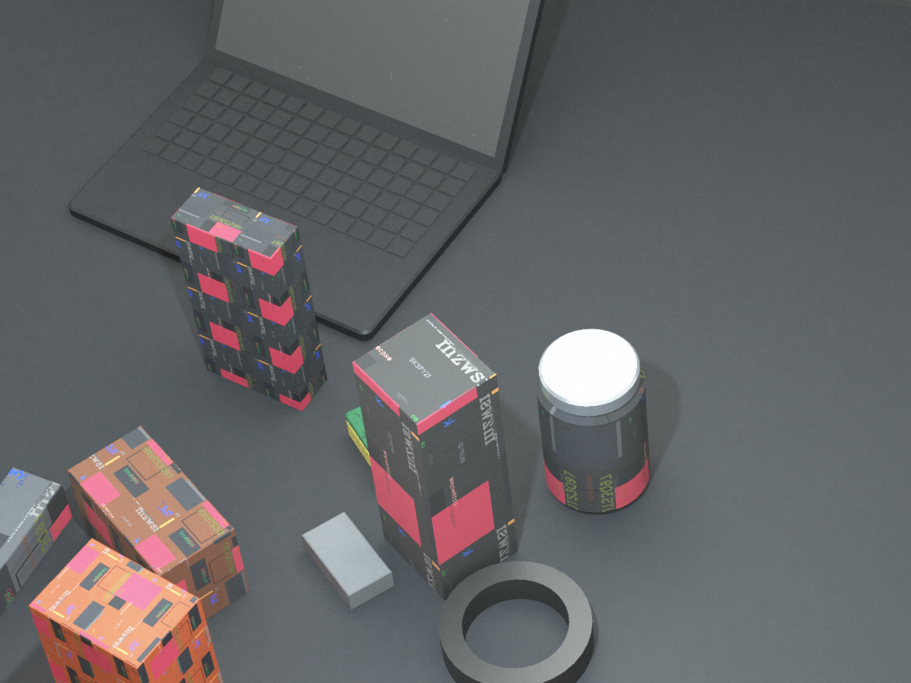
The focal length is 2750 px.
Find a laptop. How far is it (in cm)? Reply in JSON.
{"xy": [335, 137], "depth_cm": 229.1}
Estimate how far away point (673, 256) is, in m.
2.188
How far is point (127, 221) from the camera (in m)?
2.250
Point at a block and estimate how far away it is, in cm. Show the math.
Pixel: (348, 560)
Edges: (326, 576), (369, 543)
Span in pixels = √((369 − 326)² + (576 − 543)²) = 54 px
Real span ≈ 4.0 cm
Depth = focal length × real span / span in pixels = 2750 × 4.0 / 54 = 203.7 cm
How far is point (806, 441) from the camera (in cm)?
205.5
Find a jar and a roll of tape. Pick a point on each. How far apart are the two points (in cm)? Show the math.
Jar: pixel (593, 420), depth ≈ 194.4 cm
Roll of tape: pixel (516, 587), depth ≈ 197.3 cm
Gap in the image plane ≈ 13.1 cm
Depth gap = 197.3 − 194.4 = 2.9 cm
Straight-line distance = √(gap in the image plane² + depth gap²) = √(13.1² + 2.9²) = 13.4 cm
